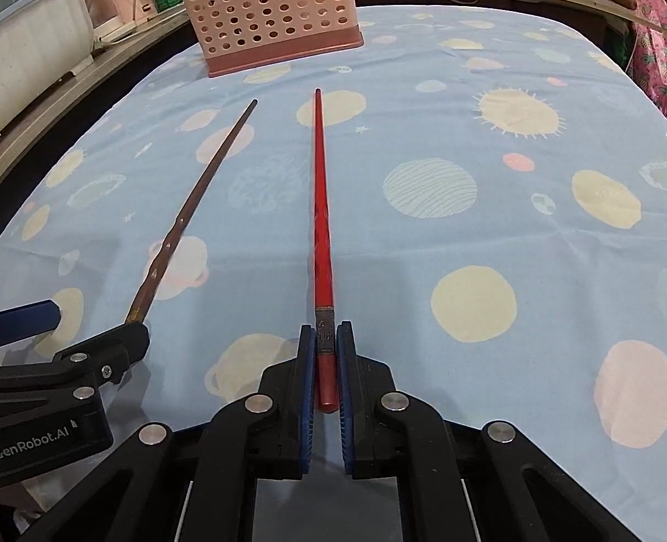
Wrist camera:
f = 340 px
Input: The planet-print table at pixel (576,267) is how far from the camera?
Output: 125 millimeters
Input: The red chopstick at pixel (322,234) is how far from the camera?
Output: 157 millimeters
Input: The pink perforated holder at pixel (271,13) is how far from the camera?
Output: 279 millimeters
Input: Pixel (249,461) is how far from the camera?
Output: 61 millimeters
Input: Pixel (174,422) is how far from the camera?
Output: 120 millimeters
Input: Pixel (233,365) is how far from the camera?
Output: 132 millimeters
